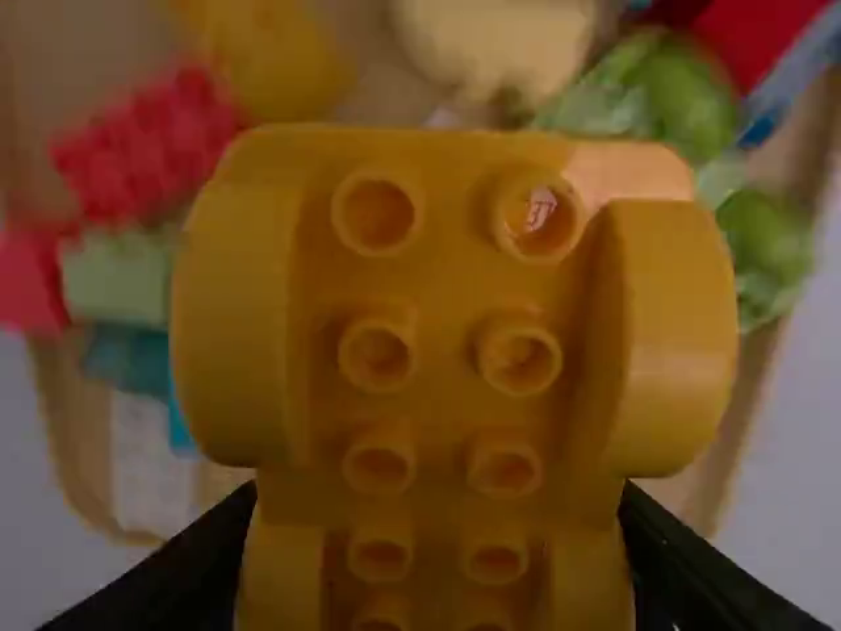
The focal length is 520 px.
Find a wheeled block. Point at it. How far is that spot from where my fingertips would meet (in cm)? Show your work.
Where the fingertips would meet: at (434, 506), depth ≈ 9.5 cm
Wheeled block: at (446, 309), depth ≈ 5.7 cm
Forward = object depth - fingertip depth = 5.7 - 9.5 = -3.8 cm
Right of the fingertips ≈ 0.1 cm
Down from the fingertips ≈ -3.6 cm
Distance = sqrt(forward^2 + right^2 + down^2) = sqrt((-3.8)^2 + 0.1^2 + (-3.6)^2) = 5.2 cm
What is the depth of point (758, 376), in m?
0.191
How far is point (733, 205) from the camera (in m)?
0.150
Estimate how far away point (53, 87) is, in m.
0.172
